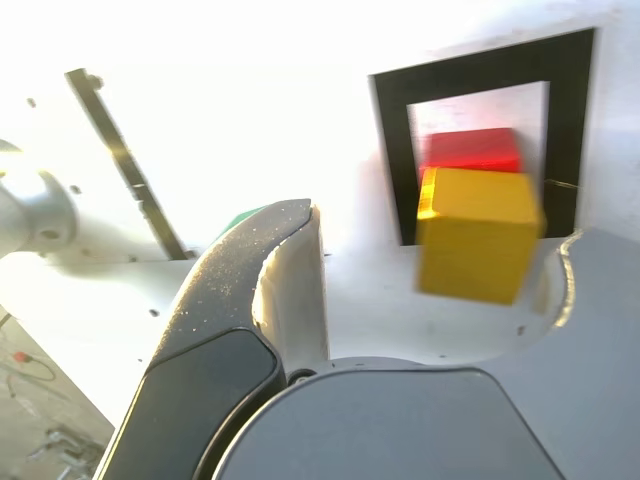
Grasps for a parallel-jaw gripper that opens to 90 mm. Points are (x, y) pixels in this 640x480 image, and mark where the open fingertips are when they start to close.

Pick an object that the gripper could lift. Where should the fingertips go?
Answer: [[398, 216], [551, 220]]

